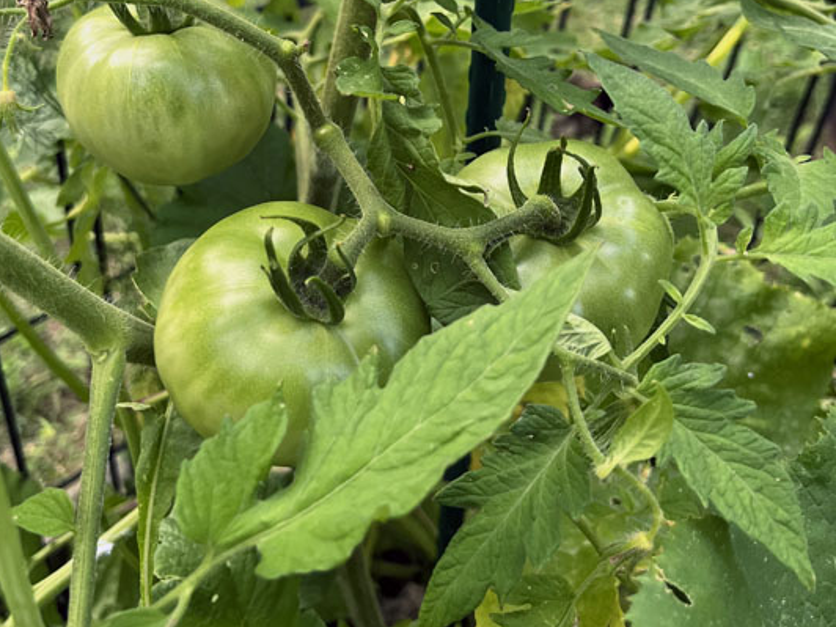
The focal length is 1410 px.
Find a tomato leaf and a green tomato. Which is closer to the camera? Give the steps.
Tomato leaf: pixel (404, 426), depth: about 29.0 cm
Green tomato: pixel (260, 329), depth: about 38.4 cm
Compare the depths: 29.0 < 38.4
Closer: tomato leaf
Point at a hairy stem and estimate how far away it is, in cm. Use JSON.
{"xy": [91, 503], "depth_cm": 37.0}
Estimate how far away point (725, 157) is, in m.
0.400
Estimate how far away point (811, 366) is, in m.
0.501
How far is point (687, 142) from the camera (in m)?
0.399
